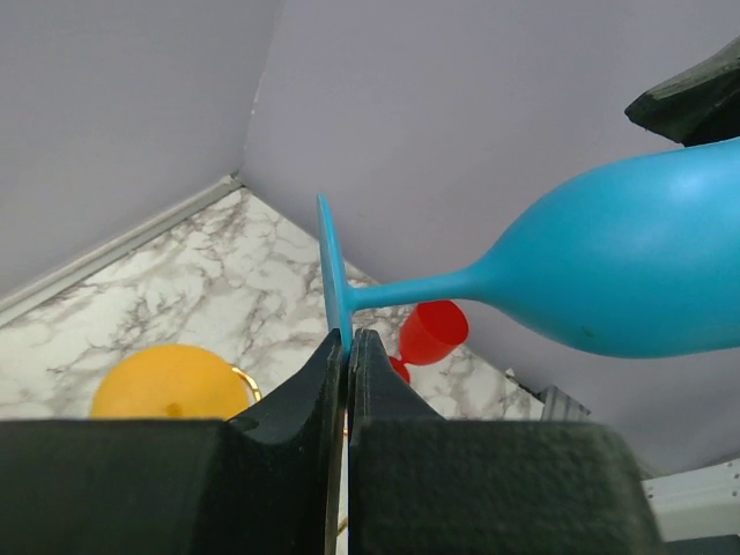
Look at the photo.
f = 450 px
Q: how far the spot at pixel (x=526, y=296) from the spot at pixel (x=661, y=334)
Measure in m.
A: approx 0.045 m
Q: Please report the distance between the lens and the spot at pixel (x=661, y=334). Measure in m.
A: It's about 0.149 m away.
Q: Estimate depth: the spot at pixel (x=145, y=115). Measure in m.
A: It's 0.593 m away.
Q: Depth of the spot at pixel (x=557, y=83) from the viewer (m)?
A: Its depth is about 0.589 m.
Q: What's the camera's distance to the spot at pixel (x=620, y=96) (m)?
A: Around 0.568 m.
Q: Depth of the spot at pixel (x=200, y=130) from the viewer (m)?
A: It's 0.719 m away.
